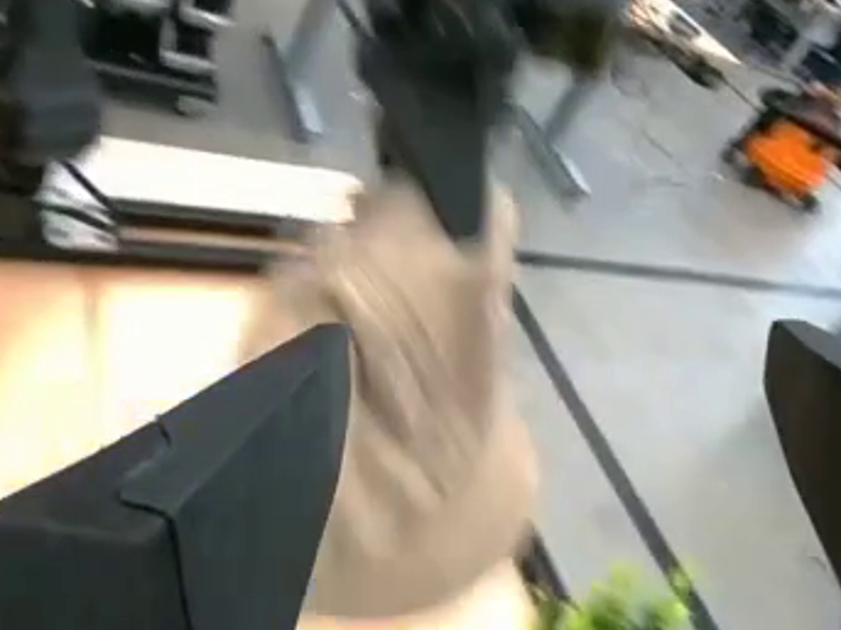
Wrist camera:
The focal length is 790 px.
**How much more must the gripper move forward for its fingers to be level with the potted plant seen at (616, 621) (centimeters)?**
About 25.3 centimeters.

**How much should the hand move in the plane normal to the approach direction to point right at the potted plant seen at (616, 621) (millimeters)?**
The gripper should go 72 millimeters right and 328 millimeters down.

